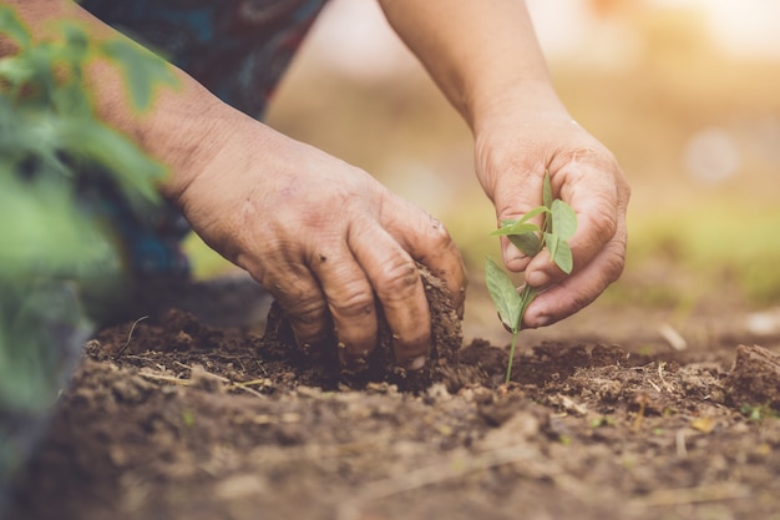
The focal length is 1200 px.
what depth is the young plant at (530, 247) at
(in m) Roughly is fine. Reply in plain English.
Seen from the camera, the young plant at (530, 247) lies at a depth of 0.72 m.
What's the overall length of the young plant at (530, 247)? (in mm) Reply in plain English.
The longest visible dimension of the young plant at (530, 247) is 125 mm.
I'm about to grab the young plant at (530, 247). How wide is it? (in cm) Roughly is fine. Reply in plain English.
The real-world width of the young plant at (530, 247) is close to 5 cm.
